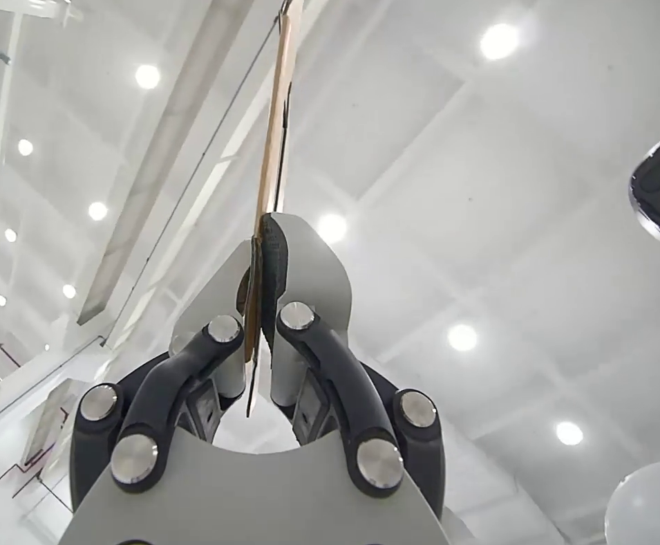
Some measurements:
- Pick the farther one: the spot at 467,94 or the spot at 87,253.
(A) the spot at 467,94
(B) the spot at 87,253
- B
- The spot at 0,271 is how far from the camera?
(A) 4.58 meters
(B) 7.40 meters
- A
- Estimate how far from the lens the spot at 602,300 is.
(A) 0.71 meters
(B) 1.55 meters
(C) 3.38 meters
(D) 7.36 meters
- C
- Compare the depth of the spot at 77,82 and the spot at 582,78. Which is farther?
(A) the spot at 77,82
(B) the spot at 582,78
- A
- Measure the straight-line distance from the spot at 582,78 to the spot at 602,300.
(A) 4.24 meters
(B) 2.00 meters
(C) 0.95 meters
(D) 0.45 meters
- B
